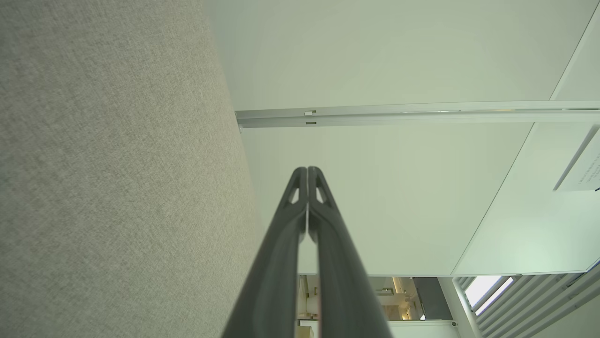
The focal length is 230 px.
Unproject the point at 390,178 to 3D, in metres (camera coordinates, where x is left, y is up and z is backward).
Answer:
(-0.345, -0.064, -0.873)

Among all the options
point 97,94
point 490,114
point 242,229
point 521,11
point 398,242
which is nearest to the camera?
point 97,94

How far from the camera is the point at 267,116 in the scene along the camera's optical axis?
0.75m

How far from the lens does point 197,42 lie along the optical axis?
269 millimetres

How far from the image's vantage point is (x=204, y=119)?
11.03 inches

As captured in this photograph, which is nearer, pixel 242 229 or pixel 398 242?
pixel 242 229

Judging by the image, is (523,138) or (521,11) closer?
(521,11)

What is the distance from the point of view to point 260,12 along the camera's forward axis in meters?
0.58

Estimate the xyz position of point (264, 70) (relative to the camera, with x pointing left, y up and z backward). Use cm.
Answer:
(10.4, 26.7, -66.9)

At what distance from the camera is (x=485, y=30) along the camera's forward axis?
0.55 metres

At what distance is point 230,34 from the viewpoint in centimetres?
61.8

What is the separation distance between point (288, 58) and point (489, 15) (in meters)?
0.51

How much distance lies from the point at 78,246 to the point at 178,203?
0.316 feet

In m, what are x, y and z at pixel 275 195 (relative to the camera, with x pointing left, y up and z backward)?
(0.101, -0.141, -0.959)

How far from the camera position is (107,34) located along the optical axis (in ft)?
0.50

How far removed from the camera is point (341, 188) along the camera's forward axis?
0.92m

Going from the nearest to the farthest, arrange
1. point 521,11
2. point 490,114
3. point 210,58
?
point 210,58
point 521,11
point 490,114

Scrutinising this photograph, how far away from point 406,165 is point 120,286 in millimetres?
854

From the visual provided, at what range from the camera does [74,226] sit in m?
0.13

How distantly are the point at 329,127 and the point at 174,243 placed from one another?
24.64 inches

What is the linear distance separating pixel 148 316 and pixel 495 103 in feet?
2.96

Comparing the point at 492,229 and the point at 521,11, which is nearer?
the point at 521,11
